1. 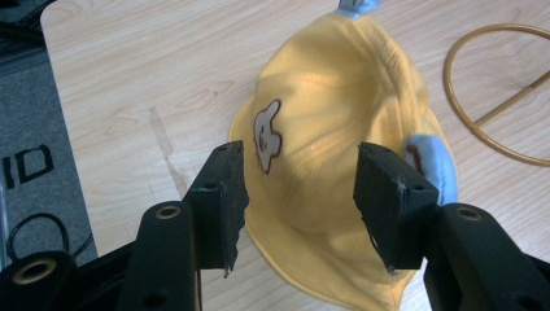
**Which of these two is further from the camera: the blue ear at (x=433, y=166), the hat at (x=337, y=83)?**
The more distant is the hat.

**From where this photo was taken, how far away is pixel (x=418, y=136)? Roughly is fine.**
Somewhere near 12cm.

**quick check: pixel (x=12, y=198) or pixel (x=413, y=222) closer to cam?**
Pixel (x=413, y=222) is closer to the camera.

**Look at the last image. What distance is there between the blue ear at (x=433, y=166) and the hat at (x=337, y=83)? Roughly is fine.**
Just about 9cm.

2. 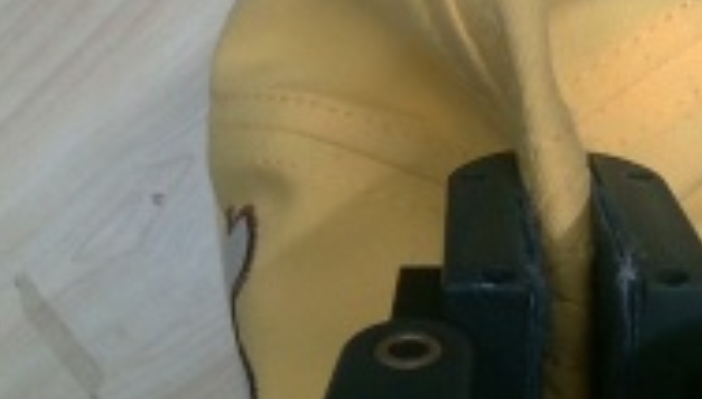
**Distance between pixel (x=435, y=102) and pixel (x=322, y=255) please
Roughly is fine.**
Roughly 3cm in a straight line.

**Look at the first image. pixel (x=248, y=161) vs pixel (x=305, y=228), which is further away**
It would be pixel (x=248, y=161).

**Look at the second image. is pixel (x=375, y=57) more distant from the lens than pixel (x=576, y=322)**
yes

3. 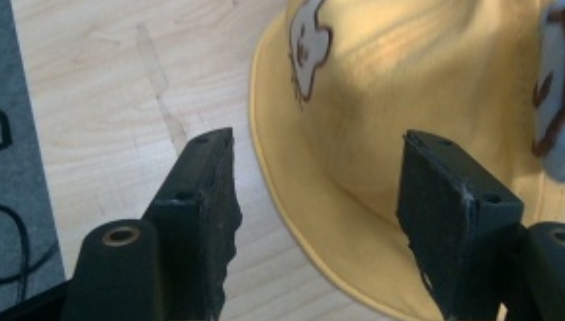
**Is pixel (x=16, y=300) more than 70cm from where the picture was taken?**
yes

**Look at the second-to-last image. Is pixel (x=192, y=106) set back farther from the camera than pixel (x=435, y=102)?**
yes

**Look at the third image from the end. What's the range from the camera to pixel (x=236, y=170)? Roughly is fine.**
Depth: 9cm.

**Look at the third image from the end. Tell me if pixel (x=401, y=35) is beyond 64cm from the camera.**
no

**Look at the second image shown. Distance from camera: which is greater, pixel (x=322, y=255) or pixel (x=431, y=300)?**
Pixel (x=322, y=255), by depth.

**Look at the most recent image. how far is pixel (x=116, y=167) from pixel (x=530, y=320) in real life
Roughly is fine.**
Estimated: 22cm.

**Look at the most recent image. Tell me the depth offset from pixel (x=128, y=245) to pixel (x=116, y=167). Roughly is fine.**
by 18cm

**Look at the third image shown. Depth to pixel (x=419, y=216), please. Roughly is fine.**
It's 9cm away.

